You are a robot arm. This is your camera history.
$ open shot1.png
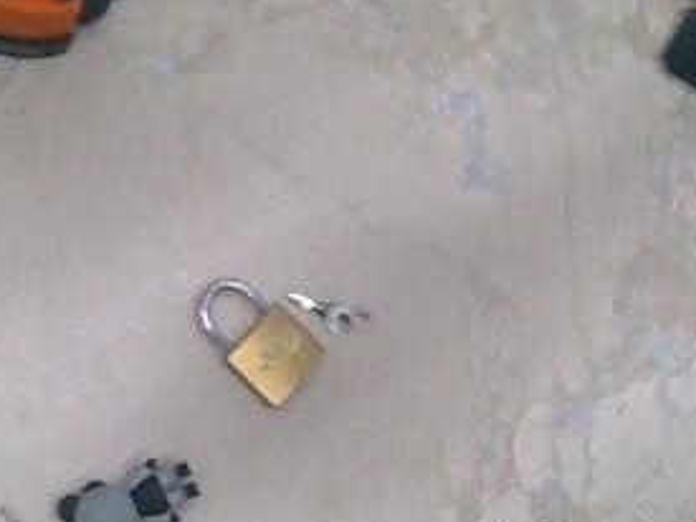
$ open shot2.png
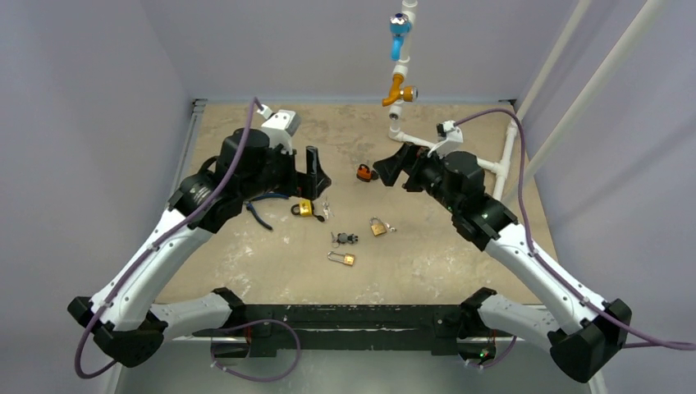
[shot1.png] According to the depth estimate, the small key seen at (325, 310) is 0.506 m from the camera.
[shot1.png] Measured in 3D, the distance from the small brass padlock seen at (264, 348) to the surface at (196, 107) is 0.116 m.
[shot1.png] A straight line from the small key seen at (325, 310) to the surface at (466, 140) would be 0.124 m long.
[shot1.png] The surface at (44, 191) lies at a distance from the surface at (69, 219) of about 0.016 m.
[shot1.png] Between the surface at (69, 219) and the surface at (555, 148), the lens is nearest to the surface at (69, 219).
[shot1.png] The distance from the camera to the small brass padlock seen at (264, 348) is 0.481 m.
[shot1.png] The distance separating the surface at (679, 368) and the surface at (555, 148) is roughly 0.133 m.
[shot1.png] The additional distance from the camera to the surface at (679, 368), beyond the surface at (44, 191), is 0.127 m.
